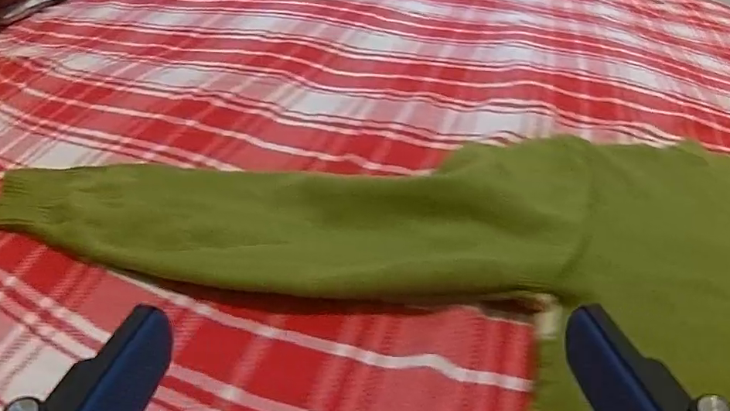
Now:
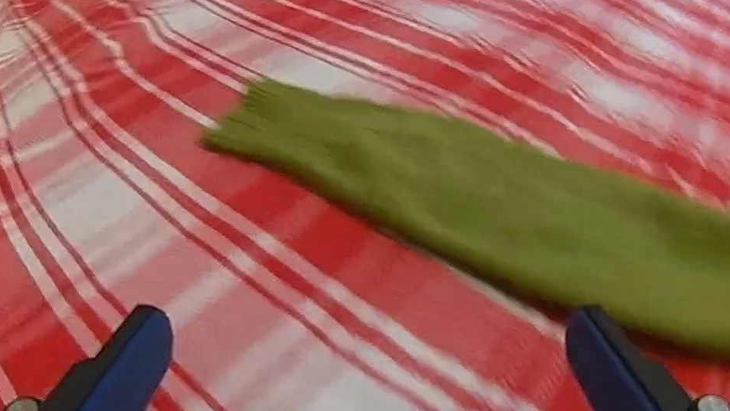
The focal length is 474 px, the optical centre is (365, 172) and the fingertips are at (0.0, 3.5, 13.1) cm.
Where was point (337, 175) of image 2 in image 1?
[52, 228]
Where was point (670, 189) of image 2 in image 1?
[343, 171]
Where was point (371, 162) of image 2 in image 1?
[75, 213]
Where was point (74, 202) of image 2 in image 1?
out of view
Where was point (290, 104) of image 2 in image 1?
[30, 182]
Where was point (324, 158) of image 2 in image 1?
[42, 218]
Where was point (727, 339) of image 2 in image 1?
[371, 286]
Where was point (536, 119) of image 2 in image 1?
[226, 146]
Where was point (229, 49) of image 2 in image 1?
[6, 149]
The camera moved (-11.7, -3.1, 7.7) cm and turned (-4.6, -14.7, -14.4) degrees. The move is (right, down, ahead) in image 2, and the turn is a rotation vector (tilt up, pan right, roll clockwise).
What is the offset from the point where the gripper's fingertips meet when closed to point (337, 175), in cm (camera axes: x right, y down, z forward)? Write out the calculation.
Match in image 1: (52, 228)
Lens distortion: too large to triangulate
Estimated depth: about 22.3 cm
Right of the camera = (x - centre x) * depth / focal length = (337 - 365) * 22.3 / 474 = -1.3 cm
Down from the camera = (y - centre y) * depth / focal length = (175 - 172) * 22.3 / 474 = 0.1 cm
From the fingertips = (right, down, depth) - fingertips = (-1.3, 0.1, 22.3) - (0.0, 3.5, 13.1) = (-1.3, -3.4, 9.2) cm
If I closed now, would that point be between the fingertips? no
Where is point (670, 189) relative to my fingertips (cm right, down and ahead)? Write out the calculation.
Match in image 1: (343, 171)
Lens distortion: too large to triangulate
Estimated depth: about 25.7 cm
Right of the camera: about 19.4 cm
Down from the camera: about 1.1 cm
From the fingertips = (right, down, depth) - fingertips = (19.4, 1.1, 25.7) - (0.0, 3.5, 13.1) = (19.4, -2.4, 12.6) cm
If I closed now, would that point be between the fingertips? no
